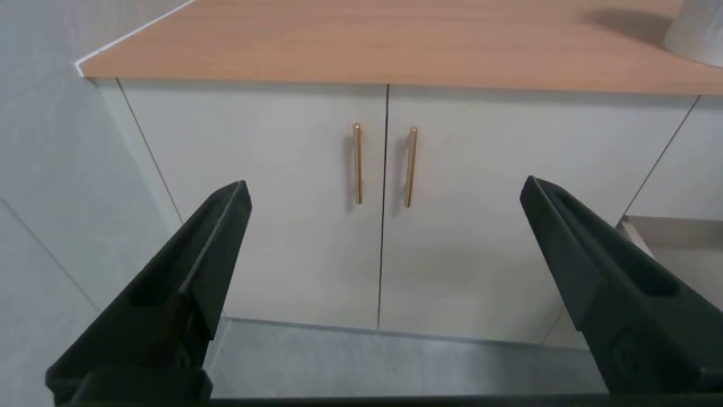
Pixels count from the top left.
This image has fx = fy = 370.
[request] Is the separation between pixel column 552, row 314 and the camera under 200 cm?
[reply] yes
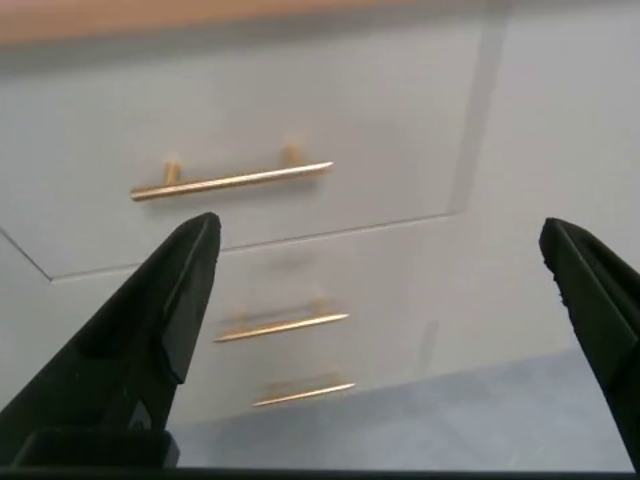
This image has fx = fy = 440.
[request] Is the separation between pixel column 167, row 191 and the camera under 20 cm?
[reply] no
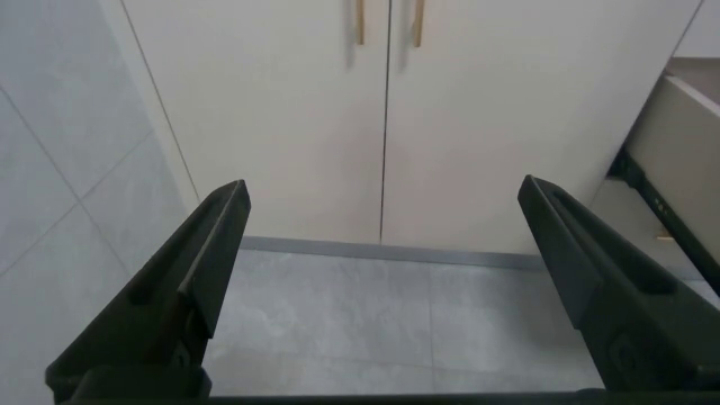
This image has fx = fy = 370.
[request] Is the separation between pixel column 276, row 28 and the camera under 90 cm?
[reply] yes
